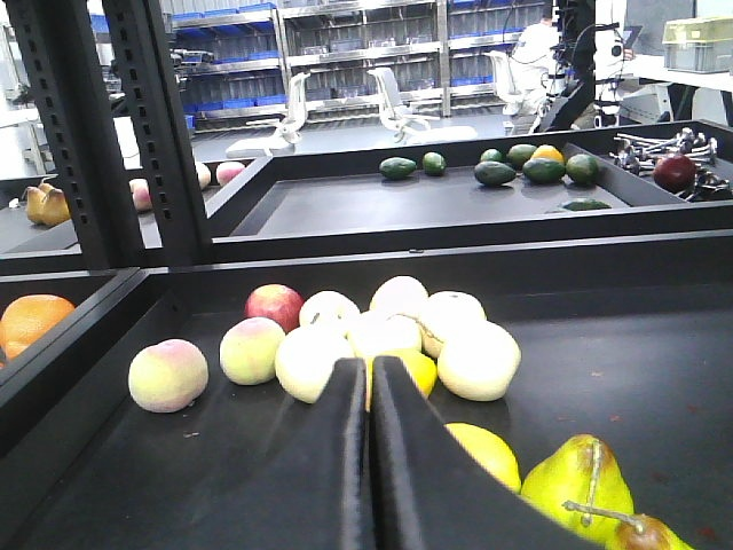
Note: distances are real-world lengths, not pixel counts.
dist the spot at [166, 64] to the spot at [730, 167]: 1.200 m
dist the spot at [92, 60] to the spot at [636, 485]: 0.854 m
dist the spot at [353, 169] to the spot at [669, 308]: 1.005 m
the spot at [166, 64] depth estimate: 0.810 m
sensor-to-spot at [353, 169] distance: 1.586 m
